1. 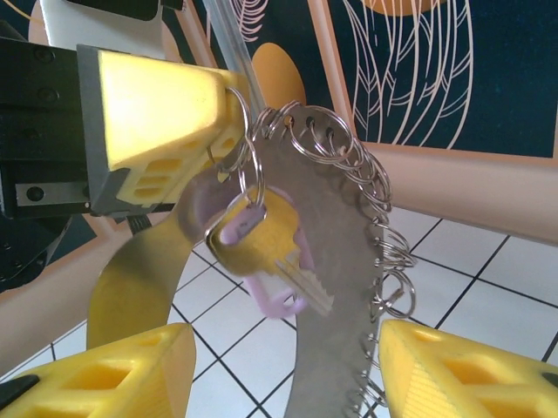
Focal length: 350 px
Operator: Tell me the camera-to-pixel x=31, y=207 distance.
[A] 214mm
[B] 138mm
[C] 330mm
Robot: B
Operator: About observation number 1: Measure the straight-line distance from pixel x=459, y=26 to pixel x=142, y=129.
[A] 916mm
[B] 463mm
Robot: B
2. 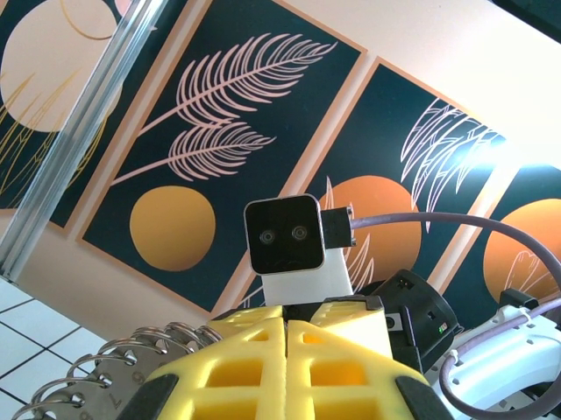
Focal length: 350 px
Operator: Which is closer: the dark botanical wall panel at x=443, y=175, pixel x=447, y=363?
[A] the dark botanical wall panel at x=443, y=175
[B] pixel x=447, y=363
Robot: B
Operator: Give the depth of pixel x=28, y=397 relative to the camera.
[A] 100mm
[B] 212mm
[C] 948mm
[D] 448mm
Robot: D
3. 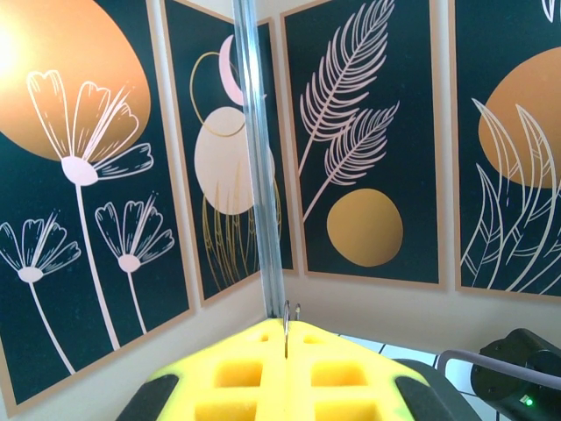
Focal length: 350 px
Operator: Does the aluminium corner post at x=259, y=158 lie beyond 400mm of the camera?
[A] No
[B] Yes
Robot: B
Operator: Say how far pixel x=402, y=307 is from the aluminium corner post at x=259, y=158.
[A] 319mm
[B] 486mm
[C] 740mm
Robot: B
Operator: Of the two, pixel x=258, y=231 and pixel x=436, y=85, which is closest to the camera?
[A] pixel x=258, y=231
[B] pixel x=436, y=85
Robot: B
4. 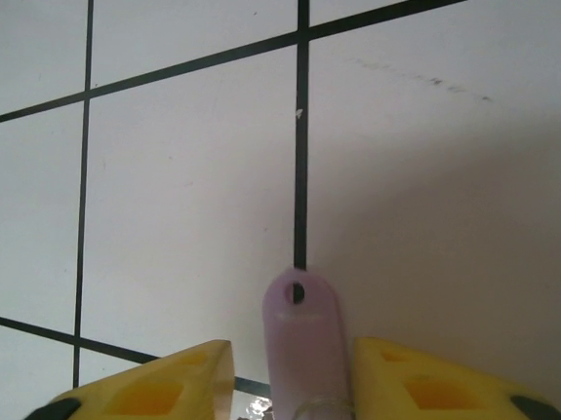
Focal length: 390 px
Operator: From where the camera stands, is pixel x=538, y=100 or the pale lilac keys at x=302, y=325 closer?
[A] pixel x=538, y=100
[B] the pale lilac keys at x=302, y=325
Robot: A
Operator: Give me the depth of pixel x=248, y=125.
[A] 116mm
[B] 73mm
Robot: A
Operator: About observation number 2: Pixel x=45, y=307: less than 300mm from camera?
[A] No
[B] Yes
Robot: A
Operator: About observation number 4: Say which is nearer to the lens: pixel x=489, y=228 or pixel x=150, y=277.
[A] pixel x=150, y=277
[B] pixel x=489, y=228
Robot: B
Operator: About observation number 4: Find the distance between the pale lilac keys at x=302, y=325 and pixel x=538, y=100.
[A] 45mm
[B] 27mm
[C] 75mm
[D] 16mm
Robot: C
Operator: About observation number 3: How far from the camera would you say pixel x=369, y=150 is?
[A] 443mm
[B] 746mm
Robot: B
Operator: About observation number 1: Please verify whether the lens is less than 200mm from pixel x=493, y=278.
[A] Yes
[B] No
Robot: B
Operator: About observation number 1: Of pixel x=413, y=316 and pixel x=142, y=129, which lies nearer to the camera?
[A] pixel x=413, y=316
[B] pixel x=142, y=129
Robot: B
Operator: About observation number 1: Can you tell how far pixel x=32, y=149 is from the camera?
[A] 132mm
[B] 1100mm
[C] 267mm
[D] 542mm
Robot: A
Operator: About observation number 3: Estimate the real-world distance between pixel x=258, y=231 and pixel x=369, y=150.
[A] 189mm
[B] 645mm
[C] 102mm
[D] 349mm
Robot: D
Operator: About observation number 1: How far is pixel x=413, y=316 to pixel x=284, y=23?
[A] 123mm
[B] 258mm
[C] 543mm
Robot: C
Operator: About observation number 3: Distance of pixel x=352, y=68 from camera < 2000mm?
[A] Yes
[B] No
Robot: A
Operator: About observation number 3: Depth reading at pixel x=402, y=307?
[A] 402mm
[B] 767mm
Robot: B
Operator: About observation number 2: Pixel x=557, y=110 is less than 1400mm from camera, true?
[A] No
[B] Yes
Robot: B
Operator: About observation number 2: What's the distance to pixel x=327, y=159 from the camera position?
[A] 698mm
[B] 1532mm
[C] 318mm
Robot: A
